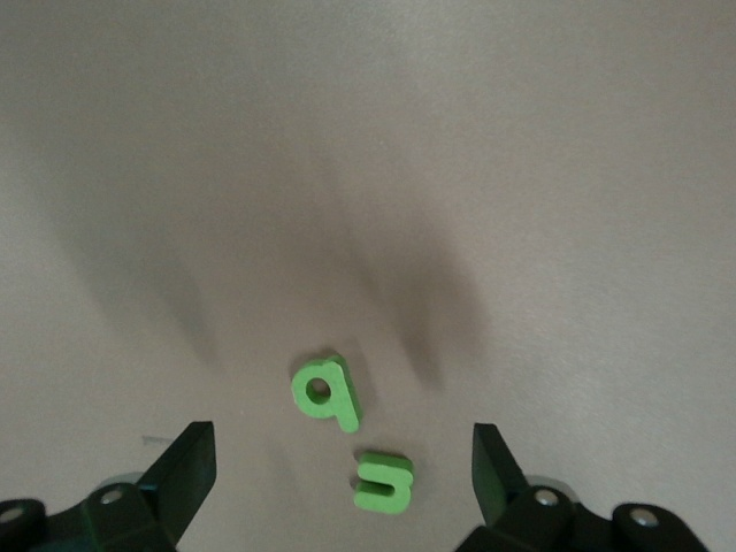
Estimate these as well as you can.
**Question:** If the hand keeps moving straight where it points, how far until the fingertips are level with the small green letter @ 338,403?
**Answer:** 2 centimeters

